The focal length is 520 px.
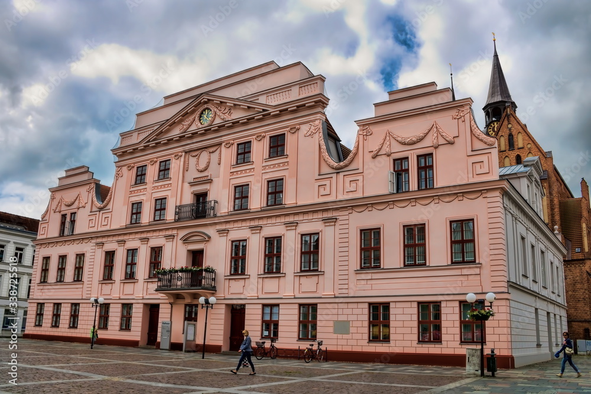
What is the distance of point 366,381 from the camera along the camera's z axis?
58.3 feet

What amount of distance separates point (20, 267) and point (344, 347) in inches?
1881

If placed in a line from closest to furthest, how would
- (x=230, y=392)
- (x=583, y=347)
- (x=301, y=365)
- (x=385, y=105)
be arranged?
(x=230, y=392)
(x=301, y=365)
(x=385, y=105)
(x=583, y=347)

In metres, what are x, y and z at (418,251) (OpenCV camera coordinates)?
(6.05, 2.68, 25.91)

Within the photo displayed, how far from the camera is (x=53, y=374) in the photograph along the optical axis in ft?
56.6

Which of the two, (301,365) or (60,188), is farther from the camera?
(60,188)

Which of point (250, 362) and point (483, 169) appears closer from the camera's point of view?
point (250, 362)

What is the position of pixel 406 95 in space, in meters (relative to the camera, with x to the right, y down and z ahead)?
(6.00, -5.48, 28.28)

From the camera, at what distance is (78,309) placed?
3962 centimetres

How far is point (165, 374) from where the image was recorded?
1845 centimetres

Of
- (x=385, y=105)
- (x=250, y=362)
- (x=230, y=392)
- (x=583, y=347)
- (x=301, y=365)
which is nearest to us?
(x=230, y=392)

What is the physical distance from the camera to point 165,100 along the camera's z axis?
40.0 metres

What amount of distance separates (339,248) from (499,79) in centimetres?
5016

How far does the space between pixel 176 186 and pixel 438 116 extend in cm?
1860

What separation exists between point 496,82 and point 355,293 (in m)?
51.2

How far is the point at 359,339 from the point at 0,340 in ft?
92.9

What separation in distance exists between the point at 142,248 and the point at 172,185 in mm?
4959

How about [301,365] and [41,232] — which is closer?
[301,365]

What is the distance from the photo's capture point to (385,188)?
27.5 m

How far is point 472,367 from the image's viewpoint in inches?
784

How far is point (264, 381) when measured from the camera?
1736 centimetres

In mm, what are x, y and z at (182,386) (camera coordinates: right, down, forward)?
(-3271, 5512, 15250)

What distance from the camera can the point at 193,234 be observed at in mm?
34250
